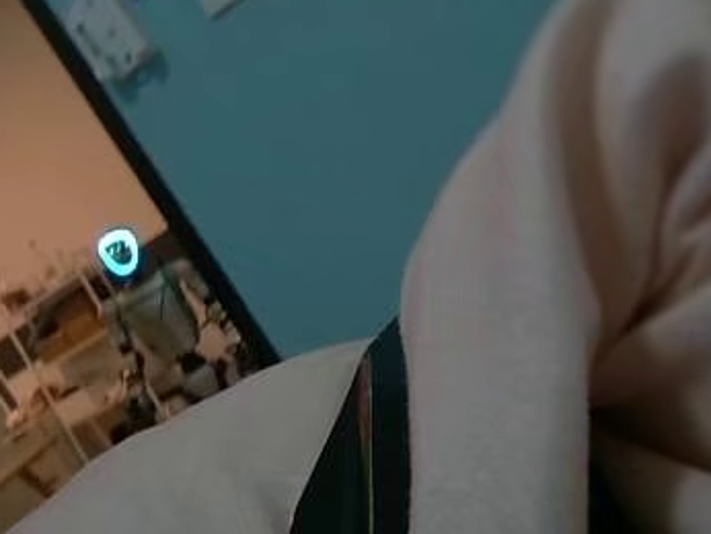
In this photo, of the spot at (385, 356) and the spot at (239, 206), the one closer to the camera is the spot at (385, 356).
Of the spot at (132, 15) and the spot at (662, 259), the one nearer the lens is the spot at (662, 259).
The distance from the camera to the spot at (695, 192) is 2.9 inches.
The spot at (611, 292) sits 2.9 inches from the camera.
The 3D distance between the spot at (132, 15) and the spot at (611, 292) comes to 33.1 inches.
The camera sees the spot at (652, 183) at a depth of 2.9 inches.
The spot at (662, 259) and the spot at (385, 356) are 1.0 inches apart.
